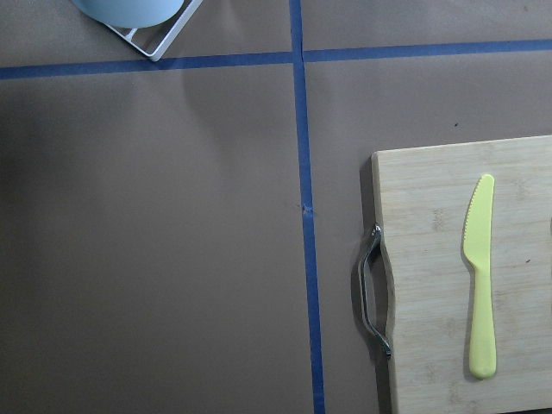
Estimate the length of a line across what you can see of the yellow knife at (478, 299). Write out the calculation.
Physical size: about 16.4 cm
Endpoints: (477, 182), (479, 378)
Size in pixels = sqrt((479 - 477)^2 + (378 - 182)^2) = 196 px
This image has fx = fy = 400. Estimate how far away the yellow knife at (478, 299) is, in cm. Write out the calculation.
Depth = focal length * physical size / size in pixels = 400 * 16.4 / 196 = 33.5 cm
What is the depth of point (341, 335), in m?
0.349
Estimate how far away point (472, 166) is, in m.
0.336
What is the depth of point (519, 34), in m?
0.351
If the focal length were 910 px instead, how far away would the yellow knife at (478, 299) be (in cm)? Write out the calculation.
Depth = focal length * physical size / size in pixels = 910 * 16.4 / 196 = 76.1 cm
